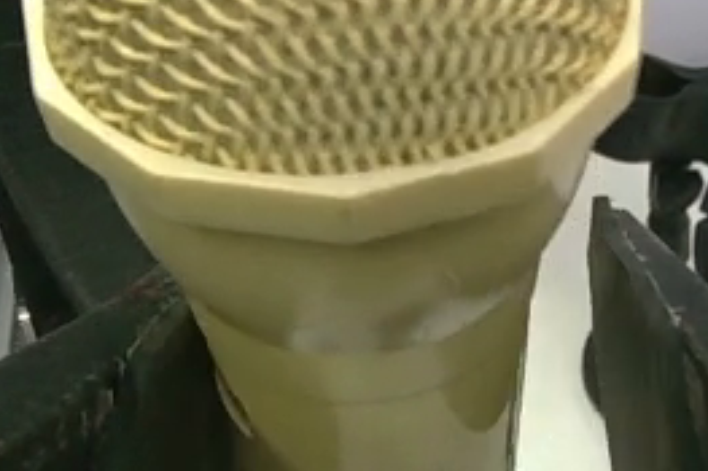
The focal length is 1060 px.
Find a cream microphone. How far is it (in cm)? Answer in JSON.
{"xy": [332, 6], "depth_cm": 7.8}
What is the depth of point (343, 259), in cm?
8.7
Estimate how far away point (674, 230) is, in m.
0.580
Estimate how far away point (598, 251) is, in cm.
13.4
